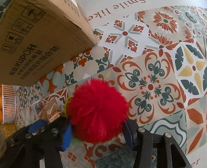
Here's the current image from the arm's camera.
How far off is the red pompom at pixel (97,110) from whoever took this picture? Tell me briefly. Approximately 82 millimeters.
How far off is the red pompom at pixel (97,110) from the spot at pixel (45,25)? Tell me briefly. I'd say 108 millimeters.
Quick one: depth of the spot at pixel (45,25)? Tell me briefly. 76 millimeters, roughly.
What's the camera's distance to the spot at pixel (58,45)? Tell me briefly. Looks like 120 millimeters.
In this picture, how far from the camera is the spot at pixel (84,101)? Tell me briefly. Roughly 87 millimeters from the viewpoint.
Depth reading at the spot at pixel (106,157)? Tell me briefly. 108 millimeters, roughly.
